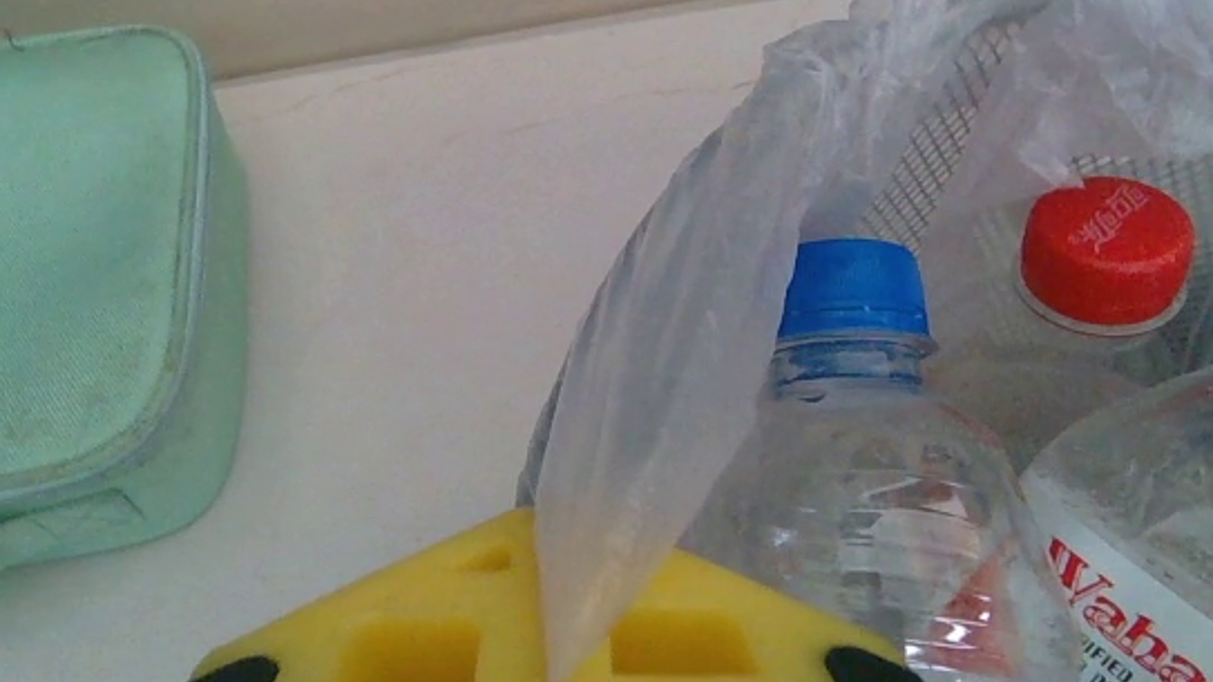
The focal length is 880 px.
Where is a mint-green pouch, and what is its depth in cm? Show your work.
Position in the image: (36, 202)
Edges: (34, 39), (34, 562)
Size in the image = 562 − 39 = 523 px
Actual size ≈ 22.9 cm
Depth = focal length × actual size ÷ size in the image = 880 × 22.9 ÷ 523 = 38.5 cm
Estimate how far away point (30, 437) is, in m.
0.297
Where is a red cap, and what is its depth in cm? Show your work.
Position in the image: (1109, 244)
Edges: (1096, 327), (1117, 179)
Size in the image = √((1117 − 1096)² + (327 − 179)²) = 149 px
Actual size ≈ 2.9 cm
Depth = focal length × actual size ÷ size in the image = 880 × 2.9 ÷ 149 = 17.1 cm
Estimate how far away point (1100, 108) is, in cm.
15.1
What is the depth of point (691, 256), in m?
0.095
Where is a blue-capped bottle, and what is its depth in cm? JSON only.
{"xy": [872, 501], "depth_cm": 13.5}
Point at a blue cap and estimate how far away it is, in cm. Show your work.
Position in the image: (856, 285)
Edges: (851, 239), (853, 329)
Size in the image = √((853 − 851)² + (329 − 239)²) = 90 px
Actual size ≈ 1.5 cm
Depth = focal length × actual size ÷ size in the image = 880 × 1.5 ÷ 90 = 14.7 cm
